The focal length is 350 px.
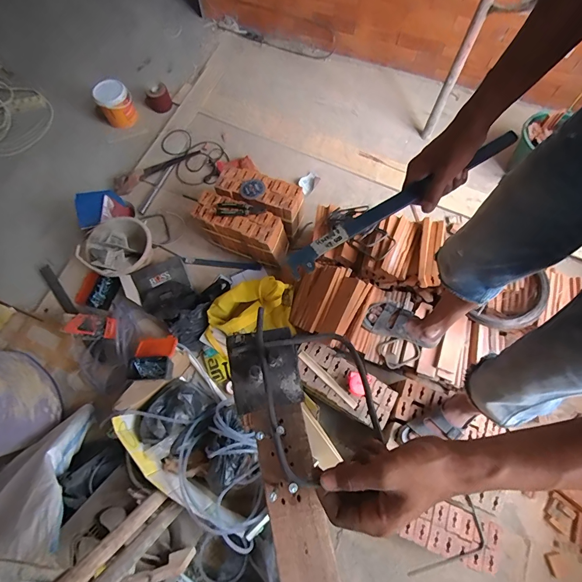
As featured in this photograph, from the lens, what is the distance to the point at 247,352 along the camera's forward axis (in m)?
0.410

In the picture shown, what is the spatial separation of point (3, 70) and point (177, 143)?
0.990 m

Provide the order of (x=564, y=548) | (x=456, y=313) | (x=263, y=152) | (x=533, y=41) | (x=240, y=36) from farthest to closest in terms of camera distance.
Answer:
(x=240, y=36), (x=263, y=152), (x=564, y=548), (x=456, y=313), (x=533, y=41)

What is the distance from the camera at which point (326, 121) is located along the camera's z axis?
5.806 ft

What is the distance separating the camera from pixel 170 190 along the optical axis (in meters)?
1.633

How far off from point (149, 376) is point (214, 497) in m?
0.444

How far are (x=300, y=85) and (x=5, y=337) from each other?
1.808 meters

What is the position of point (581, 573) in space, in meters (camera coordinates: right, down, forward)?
(0.912, 0.886, 1.087)

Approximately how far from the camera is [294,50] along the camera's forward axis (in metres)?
1.947

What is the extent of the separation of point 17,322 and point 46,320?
0.096 metres

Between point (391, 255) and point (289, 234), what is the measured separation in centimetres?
47.6

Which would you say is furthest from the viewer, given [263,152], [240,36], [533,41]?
[240,36]

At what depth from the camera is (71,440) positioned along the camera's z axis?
1.119 meters

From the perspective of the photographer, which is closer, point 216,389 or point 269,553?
point 269,553

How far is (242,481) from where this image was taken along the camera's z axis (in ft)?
3.646

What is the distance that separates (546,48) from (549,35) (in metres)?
0.013

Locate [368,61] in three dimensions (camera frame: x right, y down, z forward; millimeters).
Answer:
(424, -1259, 1902)

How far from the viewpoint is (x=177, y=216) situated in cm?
159.7

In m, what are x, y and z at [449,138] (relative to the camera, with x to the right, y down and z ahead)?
(0.207, -0.199, 0.452)

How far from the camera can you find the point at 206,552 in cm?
113.0

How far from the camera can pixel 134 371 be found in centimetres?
117.4

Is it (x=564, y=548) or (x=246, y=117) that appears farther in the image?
(x=246, y=117)

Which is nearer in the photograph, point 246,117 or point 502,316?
point 502,316
